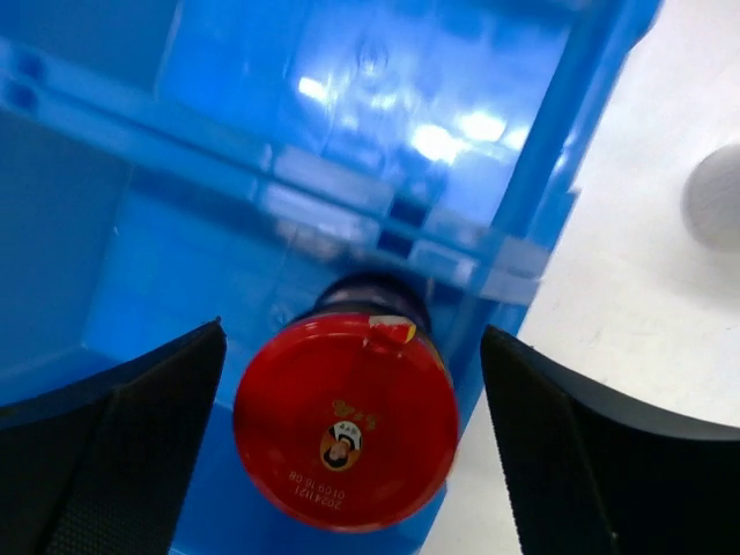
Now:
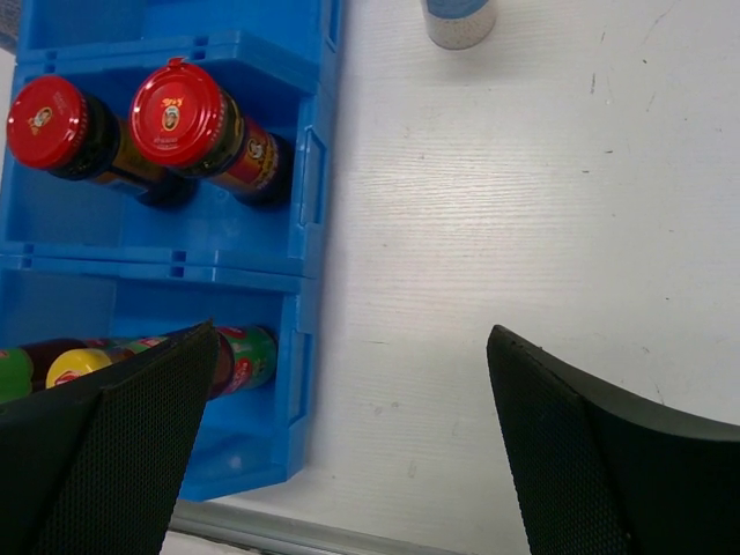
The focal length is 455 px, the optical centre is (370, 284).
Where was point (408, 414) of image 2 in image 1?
out of view
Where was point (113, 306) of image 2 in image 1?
hidden
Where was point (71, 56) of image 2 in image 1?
[81, 96]
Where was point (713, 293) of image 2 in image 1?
out of view
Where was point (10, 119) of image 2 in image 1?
out of view
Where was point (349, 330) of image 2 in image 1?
out of view
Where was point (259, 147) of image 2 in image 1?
hidden
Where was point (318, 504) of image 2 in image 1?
out of view
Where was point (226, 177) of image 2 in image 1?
hidden
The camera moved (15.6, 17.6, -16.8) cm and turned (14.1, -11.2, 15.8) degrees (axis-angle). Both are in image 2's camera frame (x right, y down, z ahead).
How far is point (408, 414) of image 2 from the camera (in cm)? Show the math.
Same point in image 1: out of view, so can't triangulate
Estimated depth ≈ 36.5 cm
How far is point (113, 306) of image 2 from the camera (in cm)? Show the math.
Same point in image 1: hidden, so can't triangulate
Estimated depth ≈ 44.6 cm
